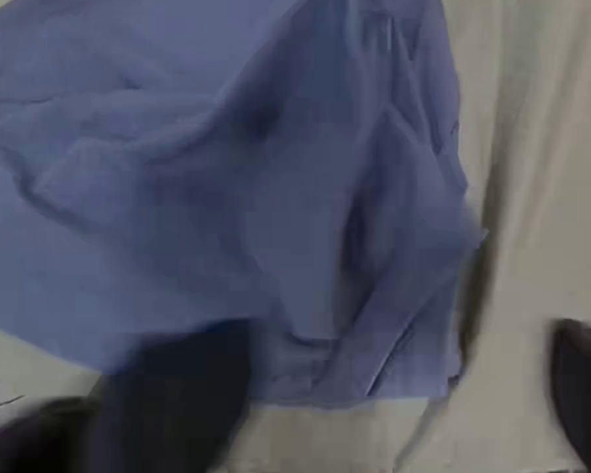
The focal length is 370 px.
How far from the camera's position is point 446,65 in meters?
0.164

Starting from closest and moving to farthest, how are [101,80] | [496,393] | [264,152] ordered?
[496,393]
[264,152]
[101,80]

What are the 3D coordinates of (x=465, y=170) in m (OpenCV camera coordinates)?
(0.078, -0.030, 0.157)

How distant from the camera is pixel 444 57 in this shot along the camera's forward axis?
164 mm

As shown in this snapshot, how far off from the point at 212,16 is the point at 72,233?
0.175 metres

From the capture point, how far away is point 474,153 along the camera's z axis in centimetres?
15.8

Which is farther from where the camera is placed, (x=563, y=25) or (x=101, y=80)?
(x=101, y=80)

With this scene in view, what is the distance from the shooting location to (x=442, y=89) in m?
0.162

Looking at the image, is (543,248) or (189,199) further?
(189,199)

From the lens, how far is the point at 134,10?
24.8 centimetres

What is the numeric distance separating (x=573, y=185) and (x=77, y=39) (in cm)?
37.0

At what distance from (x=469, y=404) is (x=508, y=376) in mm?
21

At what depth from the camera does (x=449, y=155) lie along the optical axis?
0.157 metres

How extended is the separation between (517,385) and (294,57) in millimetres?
216

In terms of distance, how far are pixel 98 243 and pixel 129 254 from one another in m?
0.027

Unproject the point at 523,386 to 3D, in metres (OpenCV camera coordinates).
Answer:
(0.093, 0.071, 0.135)

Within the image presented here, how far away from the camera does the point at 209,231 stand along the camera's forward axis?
208 mm

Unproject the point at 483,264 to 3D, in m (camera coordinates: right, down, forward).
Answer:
(0.081, 0.014, 0.149)

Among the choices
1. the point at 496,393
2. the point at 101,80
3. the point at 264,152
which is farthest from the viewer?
the point at 101,80

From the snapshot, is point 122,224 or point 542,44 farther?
point 122,224

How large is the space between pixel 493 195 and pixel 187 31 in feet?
0.744

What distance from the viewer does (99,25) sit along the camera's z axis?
25.4 cm

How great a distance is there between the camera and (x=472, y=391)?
0.463 ft
